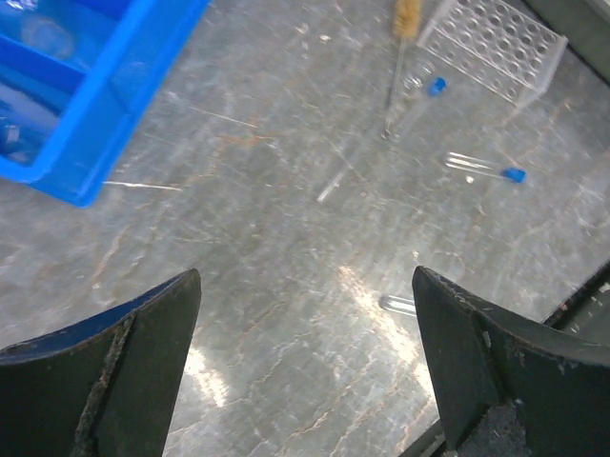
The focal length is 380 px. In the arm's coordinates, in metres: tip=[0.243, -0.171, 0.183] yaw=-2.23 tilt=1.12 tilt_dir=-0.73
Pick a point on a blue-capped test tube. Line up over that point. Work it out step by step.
Blue-capped test tube: pixel (469, 164)
Going straight down, the gripper lands at: (278, 298)
Offset right in the picture ≈ 0.188 m
Offset up in the picture ≈ 0.133 m
Picture right, in the arm's axes = (cos(yaw), sin(yaw)) = (cos(-2.23), sin(-2.23)) = (-0.612, -0.790)
Picture up, in the arm's axes = (-sin(yaw), cos(yaw)) = (0.790, -0.612)
Move = offset right × picture right + offset up × picture up = 0.188 × (-0.612, -0.790) + 0.133 × (0.790, -0.612) = (-0.010, -0.230) m
Target = tip + move = (0.243, -0.171) + (-0.010, -0.230) = (0.233, -0.401) m
Length of the move = √((-0.010)² + (-0.230)²) = 0.230 m
Lined up already (within 0.02 m)? 0.230 ≥ 0.02, so no
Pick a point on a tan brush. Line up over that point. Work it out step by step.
Tan brush: pixel (407, 32)
Going straight down, the gripper lands at: (278, 298)
Offset right in the picture ≈ 0.125 m
Offset up in the picture ≈ 0.266 m
Picture right, in the arm's axes = (cos(yaw), sin(yaw)) = (cos(-2.23), sin(-2.23)) = (-0.612, -0.790)
Picture up, in the arm's axes = (-sin(yaw), cos(yaw)) = (0.790, -0.612)
Move = offset right × picture right + offset up × picture up = 0.125 × (-0.612, -0.790) + 0.266 × (0.790, -0.612) = (0.134, -0.262) m
Target = tip + move = (0.243, -0.171) + (0.134, -0.262) = (0.377, -0.433) m
Length of the move = √(0.134² + (-0.262)²) = 0.294 m
Lined up already (within 0.02 m)? 0.294 ≥ 0.02, so no
